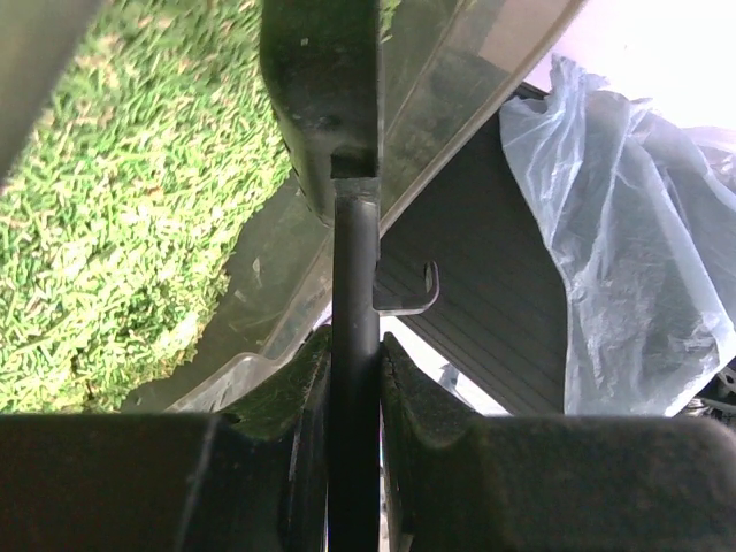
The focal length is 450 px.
Operator: Which is the closer of the two, the spot at pixel (82, 334) or the spot at pixel (230, 267)?
Robot: spot at pixel (82, 334)
Operator: Relative to the spot at pixel (78, 70), how far back does the spot at pixel (599, 125) sit? Use millimeters. Roughly is fine. Digits only.
Robot: 130
Operator: How far away does the spot at pixel (426, 18) sit from the point where this was shot? Use millimeters. Roughly is fine. Digits only.
Robot: 219
Operator: Tell me how far into the scene the spot at pixel (497, 284) sits, measured from the camera. Use millimeters. Roughly is fine. Digits only.
Robot: 271
Operator: In this picture, how far from the camera is the spot at pixel (439, 124)? Use millimeters. Roughly is fine. Digits only.
Robot: 223
